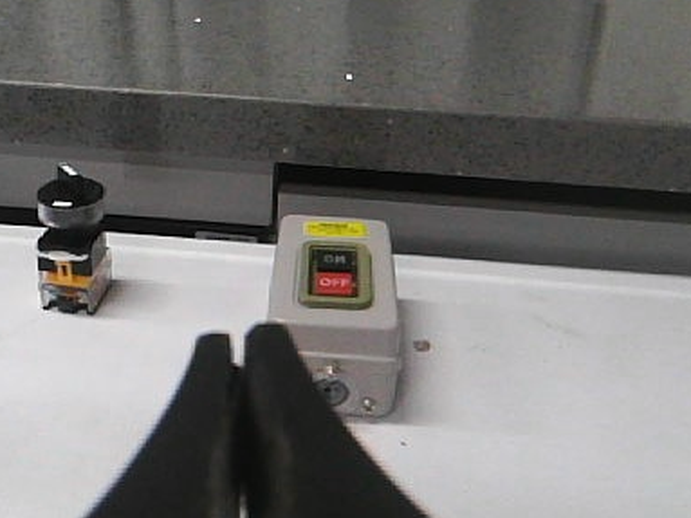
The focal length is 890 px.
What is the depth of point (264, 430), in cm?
8.7
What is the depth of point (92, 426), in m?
0.390
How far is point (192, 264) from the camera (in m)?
0.517
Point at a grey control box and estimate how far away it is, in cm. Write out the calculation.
Pixel: (334, 278)
Edges: (269, 315), (397, 315)
Apparent size = 397 - 269 = 128 px
Physical size ~ 5.5 cm
Distance from the camera = focal length * physical size / apparent size = 890 * 5.5 / 128 = 38.2 cm
